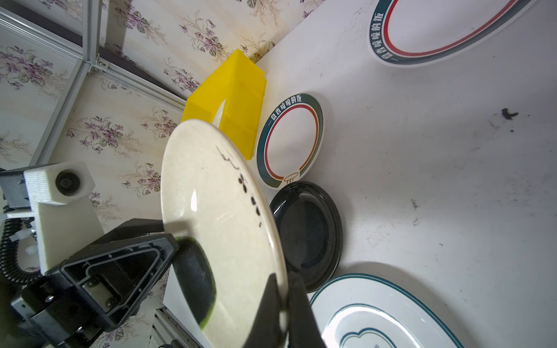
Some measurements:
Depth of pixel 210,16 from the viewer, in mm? 539 mm
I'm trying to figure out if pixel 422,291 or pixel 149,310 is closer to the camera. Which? pixel 422,291
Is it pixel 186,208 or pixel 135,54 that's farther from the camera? pixel 135,54
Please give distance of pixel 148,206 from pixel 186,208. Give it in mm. 693 mm
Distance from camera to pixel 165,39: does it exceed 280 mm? yes
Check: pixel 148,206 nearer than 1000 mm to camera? yes
